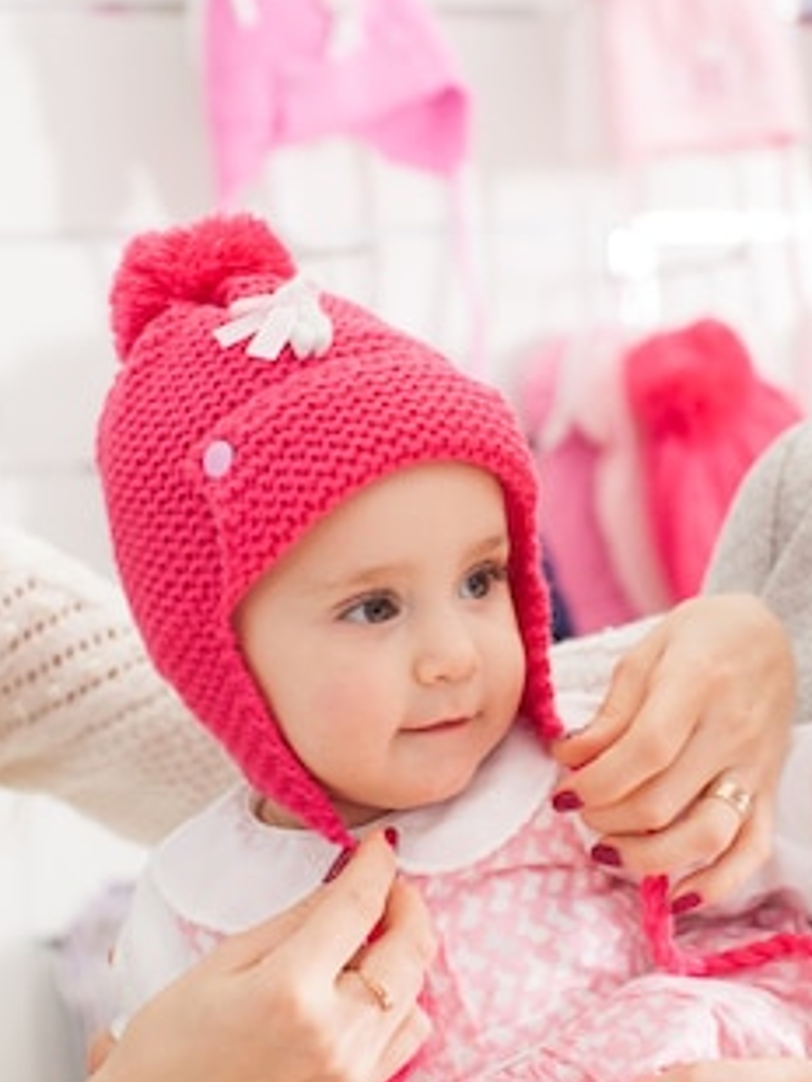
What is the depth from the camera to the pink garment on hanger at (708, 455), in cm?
273.2
